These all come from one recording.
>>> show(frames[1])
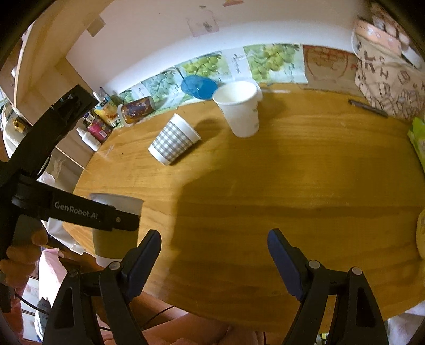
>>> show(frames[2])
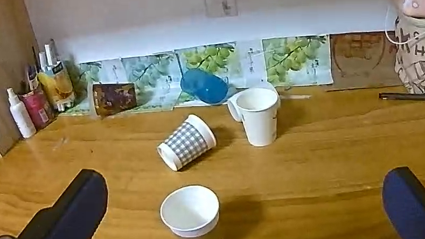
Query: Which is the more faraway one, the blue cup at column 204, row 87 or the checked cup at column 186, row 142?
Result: The blue cup.
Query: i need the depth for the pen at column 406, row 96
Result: 25.0 in.
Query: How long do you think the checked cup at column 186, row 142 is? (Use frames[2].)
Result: 3.9 in.
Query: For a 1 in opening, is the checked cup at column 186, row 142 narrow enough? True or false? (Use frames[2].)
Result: False.
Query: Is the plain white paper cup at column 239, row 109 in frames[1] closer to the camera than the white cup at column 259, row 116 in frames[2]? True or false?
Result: True.
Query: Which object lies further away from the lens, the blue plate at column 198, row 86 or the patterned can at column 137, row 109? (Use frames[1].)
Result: The patterned can.
